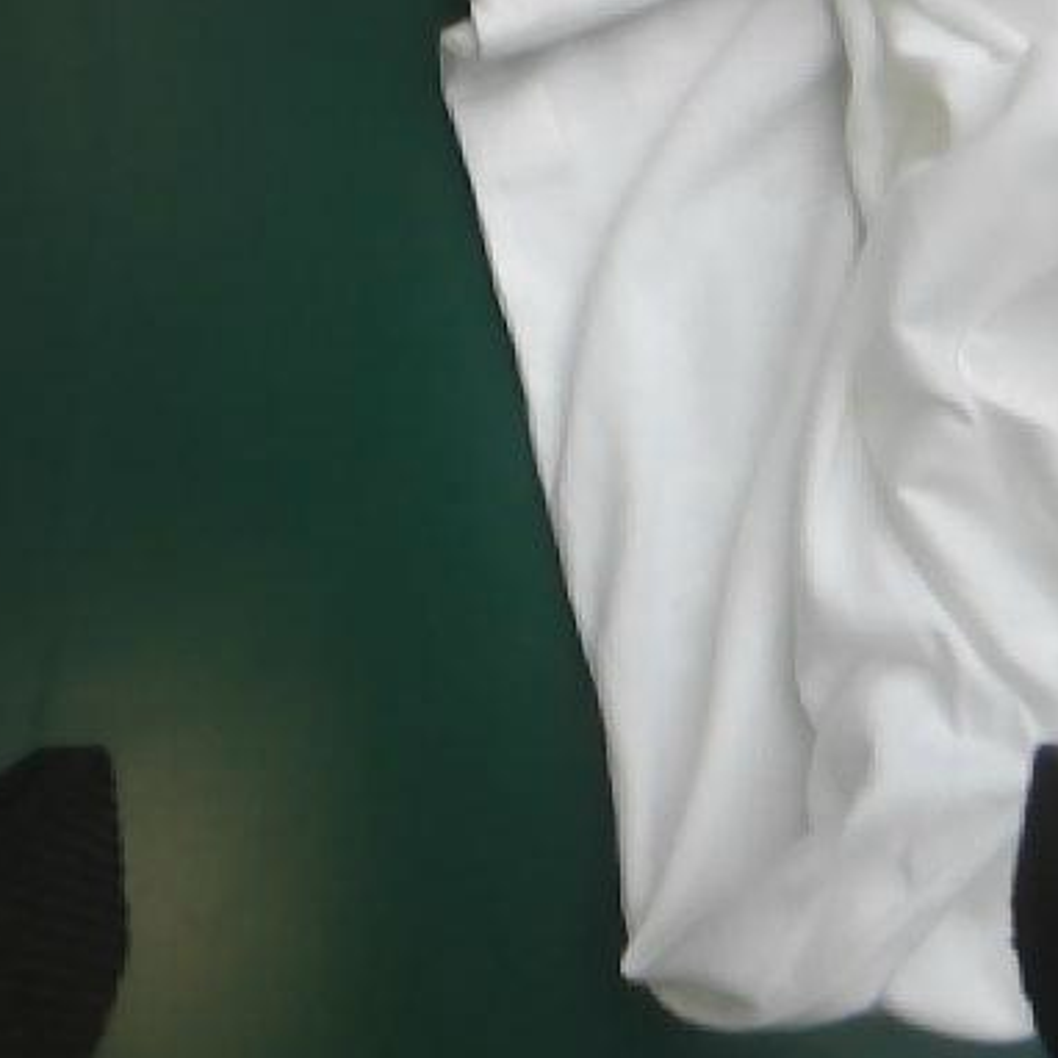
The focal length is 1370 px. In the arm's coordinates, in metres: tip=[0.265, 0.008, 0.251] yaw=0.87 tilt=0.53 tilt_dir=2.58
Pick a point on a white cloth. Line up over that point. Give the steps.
White cloth: at (979, 245)
Going straight down, the gripper lands at: (644, 759)
Error right in the picture ≈ 0.069 m
Error up in the picture ≈ 0.097 m
Picture right, in the arm's axes = (cos(yaw), sin(yaw)) = (cos(0.87), sin(0.87)) = (0.645, 0.764)
Picture up, in the arm's axes = (-sin(yaw), cos(yaw)) = (-0.764, 0.645)
Move = error right · picture right + error up · picture up = 0.069 · (0.645, 0.764) + 0.097 · (-0.764, 0.645) = (-0.030, 0.115) m
Target = tip + move = (0.265, 0.008) + (-0.030, 0.115) = (0.235, 0.123) m
Length of the move = √((-0.030)² + 0.115²) = 0.119 m
Lined up before moving (within 0.02 m)? 0.119 ≥ 0.02, so no
